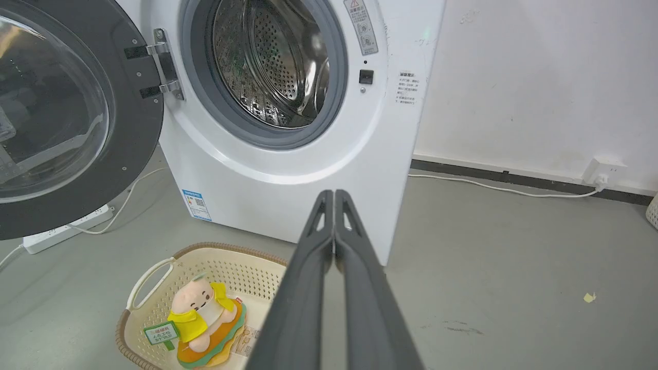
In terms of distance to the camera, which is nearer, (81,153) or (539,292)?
(81,153)

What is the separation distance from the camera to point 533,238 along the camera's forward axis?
0.74 m

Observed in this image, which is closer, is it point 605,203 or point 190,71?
point 190,71

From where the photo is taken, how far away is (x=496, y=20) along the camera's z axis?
2.319ft

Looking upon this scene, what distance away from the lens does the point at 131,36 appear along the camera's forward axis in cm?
43.4

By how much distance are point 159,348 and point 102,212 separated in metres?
0.60

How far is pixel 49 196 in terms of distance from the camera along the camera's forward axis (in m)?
0.42

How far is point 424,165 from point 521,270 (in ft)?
1.62

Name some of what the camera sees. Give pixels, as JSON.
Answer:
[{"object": "white power strip", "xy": [67, 228]}]

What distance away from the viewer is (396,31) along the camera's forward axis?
346mm

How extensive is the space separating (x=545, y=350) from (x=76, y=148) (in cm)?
97.3

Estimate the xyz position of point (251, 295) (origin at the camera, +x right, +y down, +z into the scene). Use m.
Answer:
(-0.177, 0.265, 0.584)

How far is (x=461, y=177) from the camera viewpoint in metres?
0.99

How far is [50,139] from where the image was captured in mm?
370

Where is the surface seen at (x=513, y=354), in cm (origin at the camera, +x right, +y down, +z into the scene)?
(38.9, 35.9, 50.0)

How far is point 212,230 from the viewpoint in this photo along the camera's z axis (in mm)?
776

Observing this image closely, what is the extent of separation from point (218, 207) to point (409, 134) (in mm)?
551
